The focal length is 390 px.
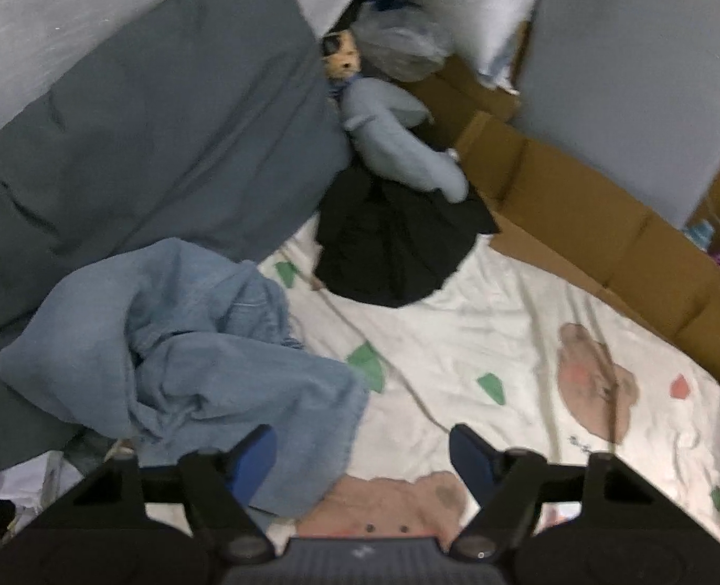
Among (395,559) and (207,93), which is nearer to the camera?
(395,559)

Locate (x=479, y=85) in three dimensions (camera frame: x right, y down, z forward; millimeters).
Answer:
(234, -426, 685)

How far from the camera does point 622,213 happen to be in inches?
26.04

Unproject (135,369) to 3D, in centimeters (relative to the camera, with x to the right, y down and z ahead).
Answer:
(-26.9, 8.4, 40.7)

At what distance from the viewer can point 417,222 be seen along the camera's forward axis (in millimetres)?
651

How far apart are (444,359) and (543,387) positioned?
6.87 inches

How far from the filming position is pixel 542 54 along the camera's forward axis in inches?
24.67

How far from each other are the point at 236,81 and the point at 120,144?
17.7 centimetres

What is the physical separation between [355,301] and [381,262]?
3.10 inches

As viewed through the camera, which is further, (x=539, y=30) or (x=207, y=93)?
(x=539, y=30)

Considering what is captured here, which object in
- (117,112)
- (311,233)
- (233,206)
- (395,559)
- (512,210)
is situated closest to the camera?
(395,559)

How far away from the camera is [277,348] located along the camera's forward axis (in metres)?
0.496

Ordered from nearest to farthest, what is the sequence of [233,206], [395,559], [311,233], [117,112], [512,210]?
[395,559], [117,112], [233,206], [311,233], [512,210]

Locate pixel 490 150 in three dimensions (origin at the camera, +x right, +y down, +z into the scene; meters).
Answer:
(0.285, -0.322, 0.795)

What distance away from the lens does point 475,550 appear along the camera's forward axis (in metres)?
0.056

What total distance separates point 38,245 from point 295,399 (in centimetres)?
37.3

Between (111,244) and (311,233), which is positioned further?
(311,233)

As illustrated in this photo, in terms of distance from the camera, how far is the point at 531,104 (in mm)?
711

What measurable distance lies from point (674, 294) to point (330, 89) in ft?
2.676

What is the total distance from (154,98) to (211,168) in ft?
0.443

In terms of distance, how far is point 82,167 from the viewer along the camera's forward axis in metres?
0.341

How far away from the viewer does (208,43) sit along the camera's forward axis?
16.24 inches

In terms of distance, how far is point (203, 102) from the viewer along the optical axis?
1.428 ft
